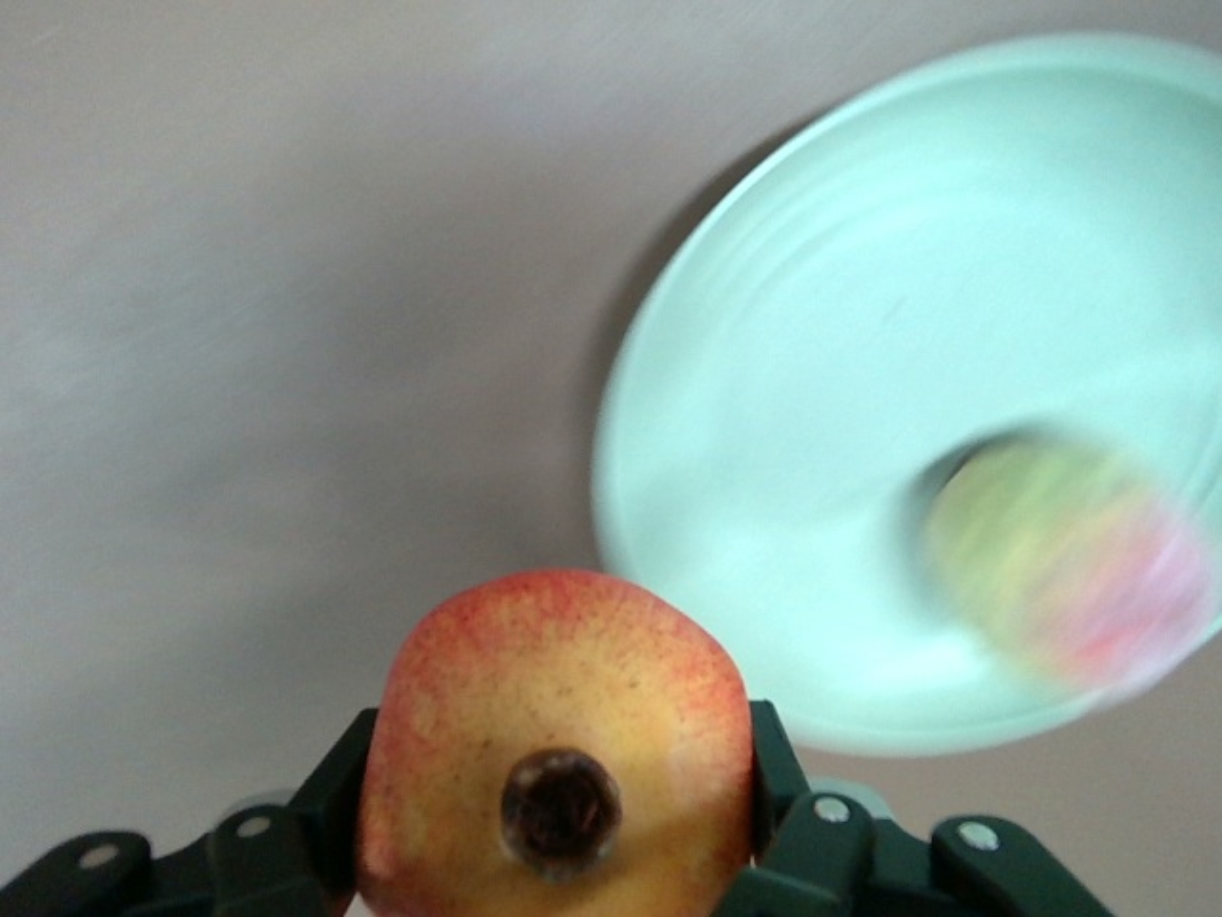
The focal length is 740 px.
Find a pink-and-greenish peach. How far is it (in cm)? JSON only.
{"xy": [1070, 564], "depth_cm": 20.0}
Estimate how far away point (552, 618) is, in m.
0.130
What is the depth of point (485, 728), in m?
0.118
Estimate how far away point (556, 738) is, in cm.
11.7
